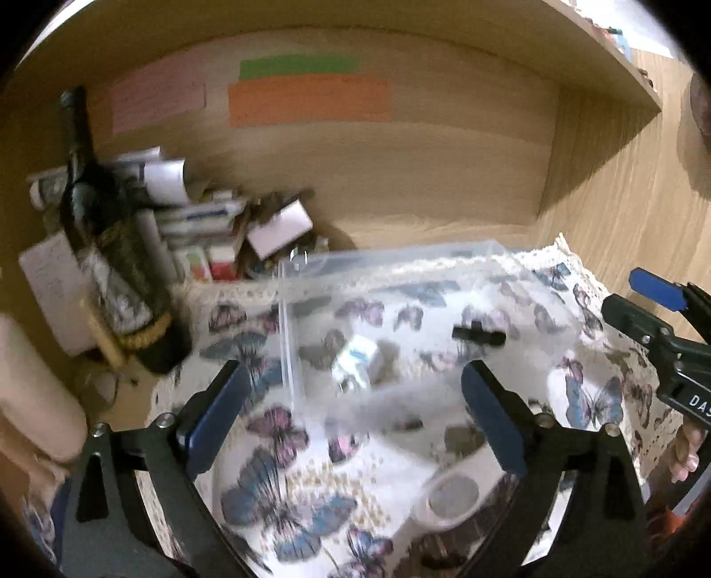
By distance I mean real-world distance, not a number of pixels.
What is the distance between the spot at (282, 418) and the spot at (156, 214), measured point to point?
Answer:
23 cm
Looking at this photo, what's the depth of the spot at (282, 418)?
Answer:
20 cm
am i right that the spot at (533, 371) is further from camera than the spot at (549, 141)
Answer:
no
